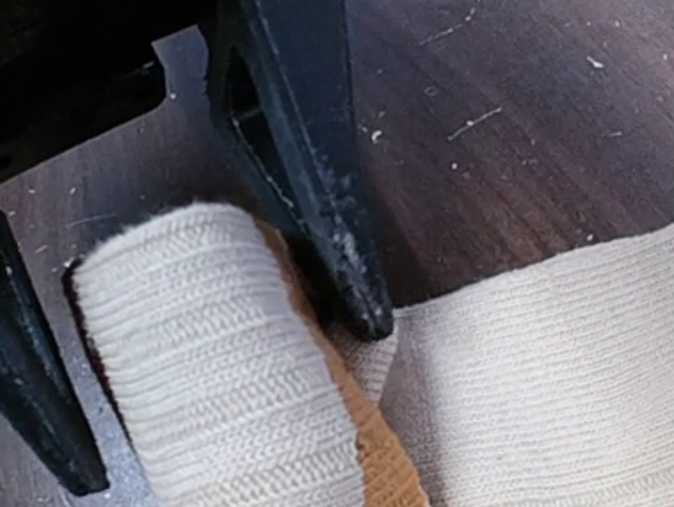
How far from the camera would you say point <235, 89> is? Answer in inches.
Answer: 5 inches
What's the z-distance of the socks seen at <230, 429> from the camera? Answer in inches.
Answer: 3 inches
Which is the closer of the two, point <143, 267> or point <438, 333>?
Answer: point <143, 267>
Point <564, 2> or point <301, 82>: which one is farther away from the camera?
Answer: point <564, 2>
